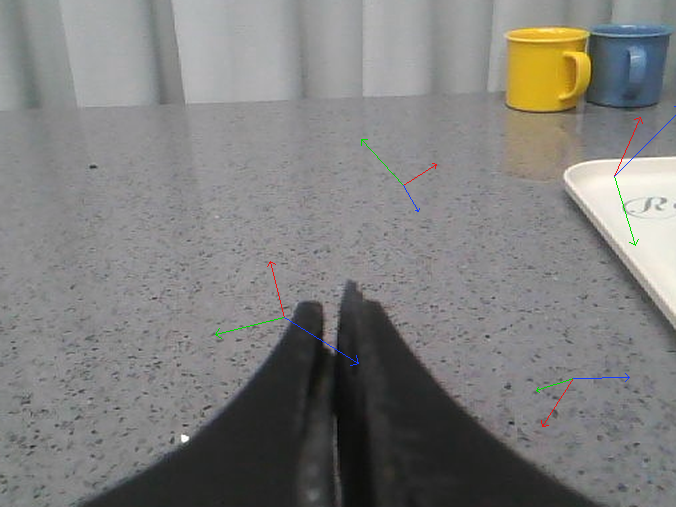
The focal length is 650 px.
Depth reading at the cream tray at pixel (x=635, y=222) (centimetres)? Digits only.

37.0

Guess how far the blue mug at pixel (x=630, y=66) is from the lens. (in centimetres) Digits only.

57.5

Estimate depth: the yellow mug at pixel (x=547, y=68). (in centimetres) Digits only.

58.1

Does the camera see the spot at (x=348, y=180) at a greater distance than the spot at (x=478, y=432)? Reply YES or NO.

YES.

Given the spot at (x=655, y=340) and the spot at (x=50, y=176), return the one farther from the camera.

spot at (x=50, y=176)

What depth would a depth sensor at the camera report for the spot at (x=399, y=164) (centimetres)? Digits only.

49.0

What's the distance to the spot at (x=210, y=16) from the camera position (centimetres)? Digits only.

66.9

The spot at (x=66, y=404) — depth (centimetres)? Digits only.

25.8

